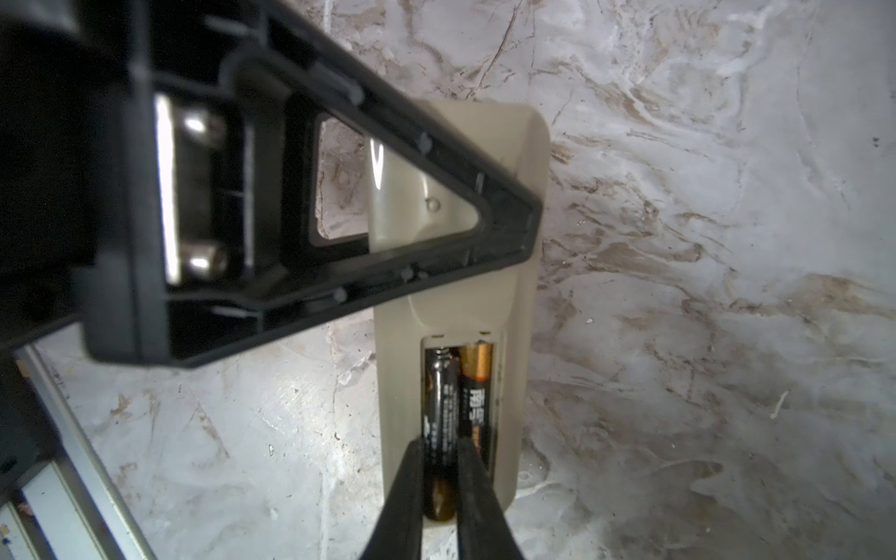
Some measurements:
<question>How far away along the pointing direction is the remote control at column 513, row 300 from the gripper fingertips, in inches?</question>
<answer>approximately 0.5 inches</answer>
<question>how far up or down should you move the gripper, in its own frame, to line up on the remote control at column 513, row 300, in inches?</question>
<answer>1.7 inches up</answer>
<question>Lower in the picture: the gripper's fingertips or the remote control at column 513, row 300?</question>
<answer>the gripper's fingertips</answer>
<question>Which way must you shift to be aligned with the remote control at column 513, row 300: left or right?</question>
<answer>right</answer>
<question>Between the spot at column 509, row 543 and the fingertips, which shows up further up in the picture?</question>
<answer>the fingertips</answer>
